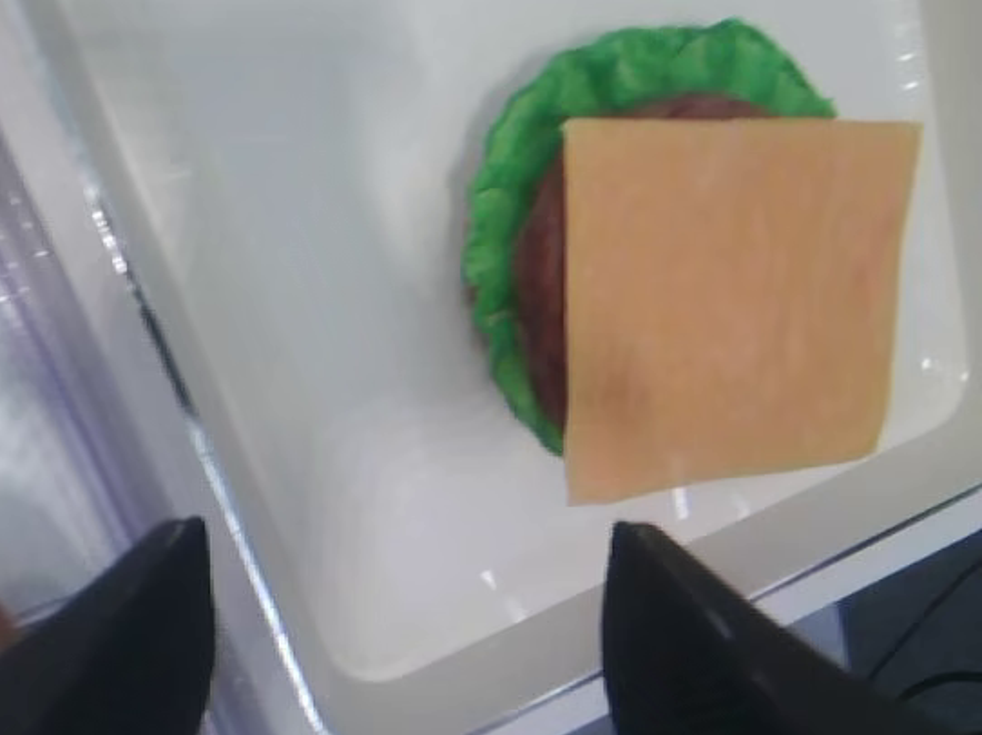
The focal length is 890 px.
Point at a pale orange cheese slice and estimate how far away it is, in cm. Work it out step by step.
Pixel: (734, 247)
Opposite edges: (742, 122), (742, 475)
Span in the image = 475 - 122 = 353 px
True span ≈ 8.2 cm
Depth = focal length * true span / span in the image = 890 * 8.2 / 353 = 20.7 cm
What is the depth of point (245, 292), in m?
0.22
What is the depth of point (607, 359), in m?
0.20
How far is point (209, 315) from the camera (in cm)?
21.6
